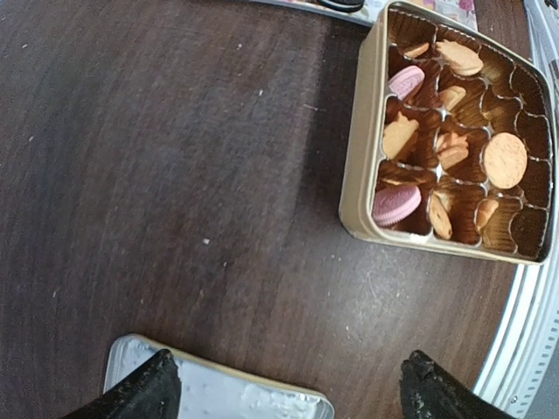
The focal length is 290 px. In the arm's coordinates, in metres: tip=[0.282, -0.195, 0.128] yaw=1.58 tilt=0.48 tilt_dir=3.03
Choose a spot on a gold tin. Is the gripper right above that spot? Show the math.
Gold tin: at (507, 95)
Where the gripper would land: (281, 298)
Error right in the image ≈ 0.194 m
Error up in the image ≈ 0.164 m
Image right, in the arm's axes = (cos(yaw), sin(yaw)) = (cos(1.58), sin(1.58)) = (-0.009, 1.000)
Image up, in the arm's axes = (-sin(yaw), cos(yaw)) = (-1.000, -0.009)
Move = error right × image right + error up × image up = 0.194 × (-0.009, 1.000) + 0.164 × (-1.000, -0.009) = (-0.166, 0.193) m
Target = tip + move = (0.282, -0.195) + (-0.166, 0.193) = (0.116, -0.002) m
Distance to move = √((-0.166)² + 0.193²) = 0.255 m
Lined up (within 0.02 m)? 0.255 ≥ 0.02, so no
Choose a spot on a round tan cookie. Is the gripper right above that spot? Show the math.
Round tan cookie: at (505, 156)
Where the gripper would land: (281, 298)
Error right in the image ≈ 0.165 m
Error up in the image ≈ 0.103 m
Image right, in the arm's axes = (cos(yaw), sin(yaw)) = (cos(1.58), sin(1.58)) = (-0.009, 1.000)
Image up, in the arm's axes = (-sin(yaw), cos(yaw)) = (-1.000, -0.009)
Move = error right × image right + error up × image up = 0.165 × (-0.009, 1.000) + 0.103 × (-1.000, -0.009) = (-0.104, 0.164) m
Target = tip + move = (0.282, -0.195) + (-0.104, 0.164) = (0.178, -0.031) m
Distance to move = √((-0.104)² + 0.164²) = 0.194 m
Lined up (within 0.02 m)? 0.194 ≥ 0.02, so no
